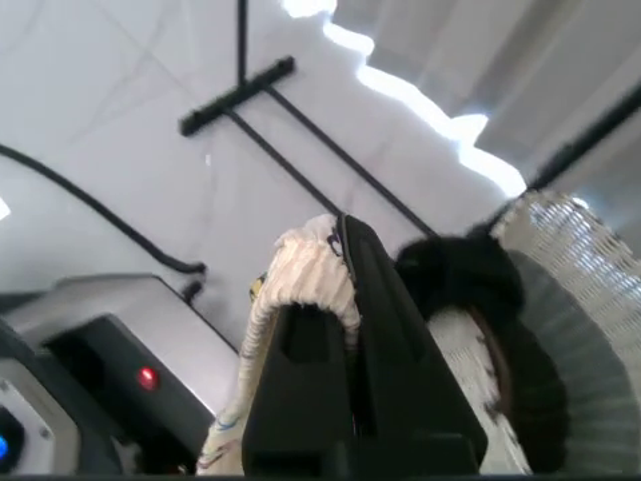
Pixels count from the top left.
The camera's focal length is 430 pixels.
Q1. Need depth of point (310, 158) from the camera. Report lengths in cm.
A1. Estimated at 118.5 cm.

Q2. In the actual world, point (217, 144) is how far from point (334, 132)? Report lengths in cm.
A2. It's about 33.3 cm.

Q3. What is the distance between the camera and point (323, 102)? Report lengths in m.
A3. Somewhere near 1.272 m.

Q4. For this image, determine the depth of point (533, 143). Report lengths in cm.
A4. Roughly 119.3 cm.

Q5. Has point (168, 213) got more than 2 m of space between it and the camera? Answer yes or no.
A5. no

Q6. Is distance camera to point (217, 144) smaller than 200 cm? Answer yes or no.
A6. yes

